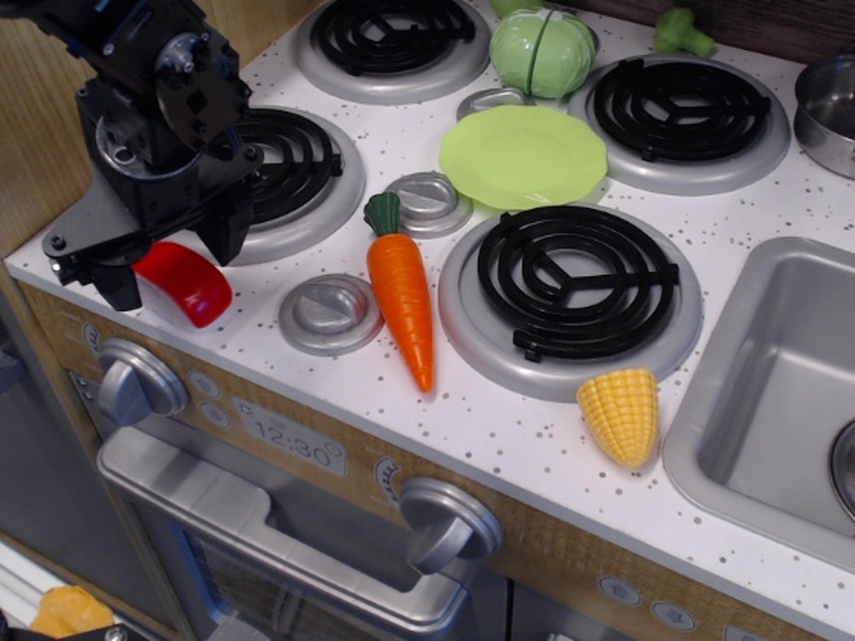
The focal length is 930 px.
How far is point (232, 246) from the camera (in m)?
0.454
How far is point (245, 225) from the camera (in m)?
0.443
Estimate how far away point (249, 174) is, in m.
0.433
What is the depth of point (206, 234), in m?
0.467
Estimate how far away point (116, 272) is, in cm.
40.0
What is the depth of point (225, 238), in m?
0.445
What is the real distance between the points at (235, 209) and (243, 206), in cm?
0.4
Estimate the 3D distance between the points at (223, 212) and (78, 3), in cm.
17.1
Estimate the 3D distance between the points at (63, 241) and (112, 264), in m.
0.023
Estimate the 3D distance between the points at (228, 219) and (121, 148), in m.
0.076
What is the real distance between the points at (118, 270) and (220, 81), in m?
0.113
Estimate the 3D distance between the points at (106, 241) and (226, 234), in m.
0.064
